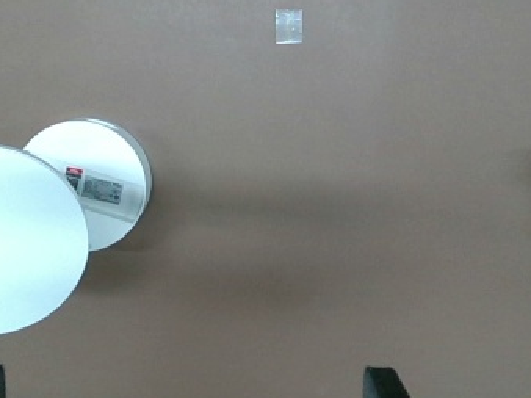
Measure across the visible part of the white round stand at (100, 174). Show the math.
Real size ≈ 10.9 cm
Edges: (65, 121), (133, 224)
Size in the image = √((133 − 65)² + (224 − 121)²) = 123 px
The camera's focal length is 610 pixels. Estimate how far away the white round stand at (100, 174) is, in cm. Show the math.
Distance from the camera = focal length × real size ÷ size in the image = 610 × 10.9 ÷ 123 = 54.1 cm
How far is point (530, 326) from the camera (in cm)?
58.5
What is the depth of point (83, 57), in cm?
55.2
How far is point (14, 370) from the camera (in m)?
0.59
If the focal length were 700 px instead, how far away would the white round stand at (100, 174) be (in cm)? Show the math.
Distance from the camera = focal length × real size ÷ size in the image = 700 × 10.9 ÷ 123 = 62.0 cm
